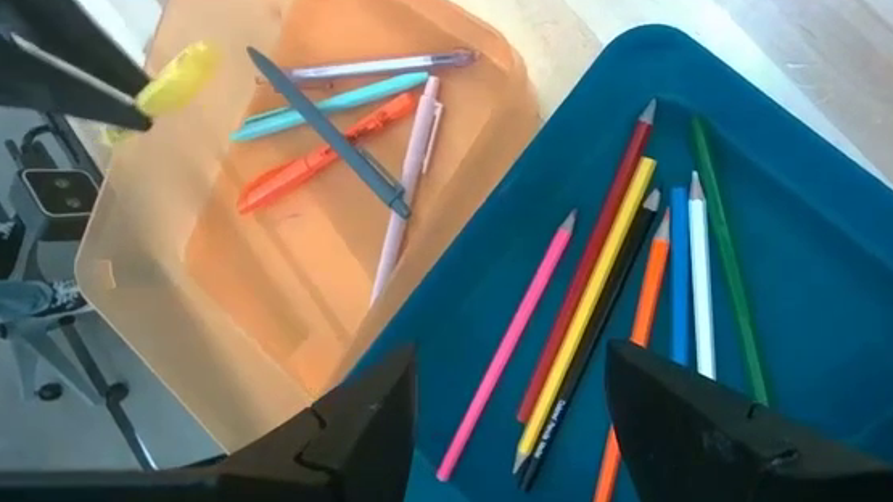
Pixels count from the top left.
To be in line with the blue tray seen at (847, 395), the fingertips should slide 0.155 metres right.
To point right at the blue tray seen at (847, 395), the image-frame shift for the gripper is down.
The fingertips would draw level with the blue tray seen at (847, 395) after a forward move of 0.092 metres.
